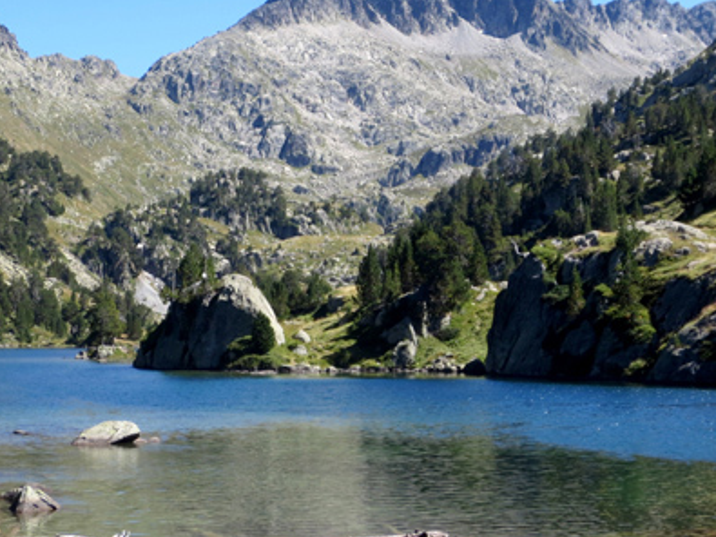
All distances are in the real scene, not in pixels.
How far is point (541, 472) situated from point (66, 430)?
146ft

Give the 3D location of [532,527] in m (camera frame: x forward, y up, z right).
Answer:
(41.49, -11.96, 7.97)

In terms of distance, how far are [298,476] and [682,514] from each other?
22.5 metres

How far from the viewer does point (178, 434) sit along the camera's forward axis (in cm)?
7657

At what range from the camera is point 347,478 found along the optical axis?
54.7 metres

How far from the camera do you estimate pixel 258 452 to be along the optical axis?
65.2 meters

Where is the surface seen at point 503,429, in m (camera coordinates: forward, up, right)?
(79.01, -14.27, 12.76)

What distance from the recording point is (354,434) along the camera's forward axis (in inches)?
2988

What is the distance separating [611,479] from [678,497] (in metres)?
5.99

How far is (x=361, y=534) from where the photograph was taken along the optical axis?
1582 inches

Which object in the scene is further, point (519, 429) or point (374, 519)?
point (519, 429)

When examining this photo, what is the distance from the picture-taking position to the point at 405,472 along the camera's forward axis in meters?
56.8

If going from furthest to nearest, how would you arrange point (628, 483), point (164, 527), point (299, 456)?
point (299, 456), point (628, 483), point (164, 527)

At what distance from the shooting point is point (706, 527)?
41.2m

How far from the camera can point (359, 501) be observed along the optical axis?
4755 centimetres

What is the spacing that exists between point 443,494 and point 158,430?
1491 inches

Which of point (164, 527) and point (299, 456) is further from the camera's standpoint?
point (299, 456)

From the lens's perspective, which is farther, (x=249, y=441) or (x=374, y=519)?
(x=249, y=441)

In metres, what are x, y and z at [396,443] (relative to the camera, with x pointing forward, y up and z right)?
(70.05, -13.93, 2.93)

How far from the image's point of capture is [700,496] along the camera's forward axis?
4807 cm

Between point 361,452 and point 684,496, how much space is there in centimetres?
2419

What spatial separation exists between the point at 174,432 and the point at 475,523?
42034 millimetres

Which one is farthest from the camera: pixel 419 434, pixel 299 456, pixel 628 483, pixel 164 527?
pixel 419 434
